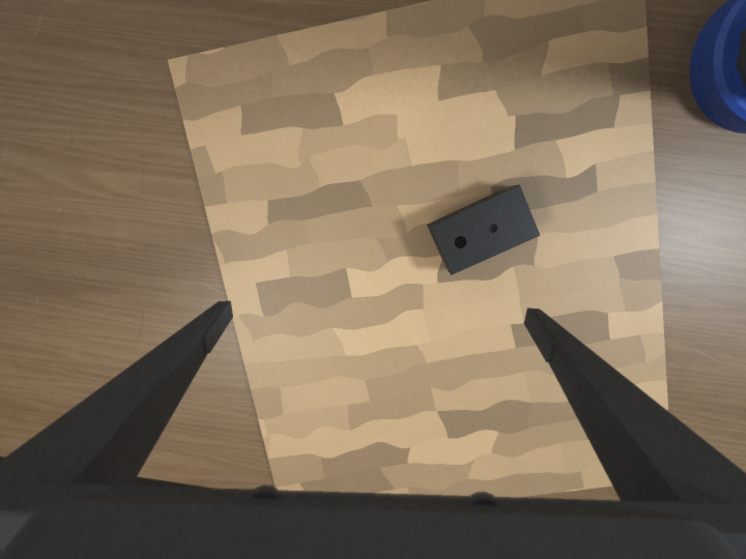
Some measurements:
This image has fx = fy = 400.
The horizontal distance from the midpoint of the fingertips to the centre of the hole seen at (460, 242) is 2 inches.
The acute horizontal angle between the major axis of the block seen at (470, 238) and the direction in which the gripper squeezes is 26 deg.
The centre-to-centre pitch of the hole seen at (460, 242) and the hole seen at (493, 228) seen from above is 1 inch.
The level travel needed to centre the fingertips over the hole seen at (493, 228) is 3 inches.
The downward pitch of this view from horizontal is 79 deg.
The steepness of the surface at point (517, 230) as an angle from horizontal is 0 deg.
